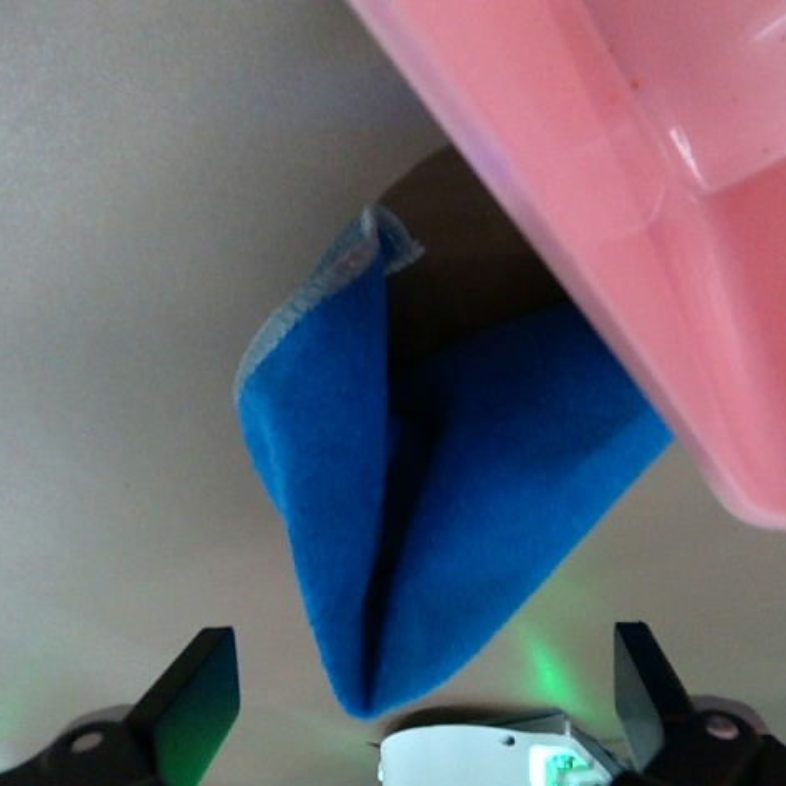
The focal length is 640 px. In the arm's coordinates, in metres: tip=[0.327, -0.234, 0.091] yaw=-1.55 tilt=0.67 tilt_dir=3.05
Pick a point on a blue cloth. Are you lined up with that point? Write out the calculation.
Blue cloth: pixel (431, 488)
Going straight down, the gripper lands at: (434, 579)
Error right in the image ≈ -0.003 m
Error up in the image ≈ 0.011 m
Image right, in the arm's axes = (cos(yaw), sin(yaw)) = (cos(-1.55), sin(-1.55)) = (0.021, -1.000)
Image up, in the arm's axes = (-sin(yaw), cos(yaw)) = (1.000, 0.021)
Move = error right * image right + error up * image up = -0.003 * (0.021, -1.000) + 0.011 * (1.000, 0.021) = (0.011, 0.003) m
Target = tip + move = (0.327, -0.234) + (0.011, 0.003) = (0.338, -0.231) m
Distance to move = sqrt(0.011^2 + 0.003^2) = 0.011 m
Lined up (within 0.02 m)? 0.011 < 0.02, so yes
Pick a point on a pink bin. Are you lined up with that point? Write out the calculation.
Pink bin: pixel (752, 181)
Going straight down, the gripper lands at: (434, 579)
Error right in the image ≈ 0.080 m
Error up in the image ≈ 0.079 m
Image right, in the arm's axes = (cos(yaw), sin(yaw)) = (cos(-1.55), sin(-1.55)) = (0.021, -1.000)
Image up, in the arm's axes = (-sin(yaw), cos(yaw)) = (1.000, 0.021)
Move = error right * image right + error up * image up = 0.080 * (0.021, -1.000) + 0.079 * (1.000, 0.021) = (0.081, -0.078) m
Target = tip + move = (0.327, -0.234) + (0.081, -0.078) = (0.408, -0.312) m
Distance to move = sqrt(0.081^2 + (-0.078)^2) = 0.112 m
Lined up (within 0.02 m)? 0.112 >= 0.02, so no
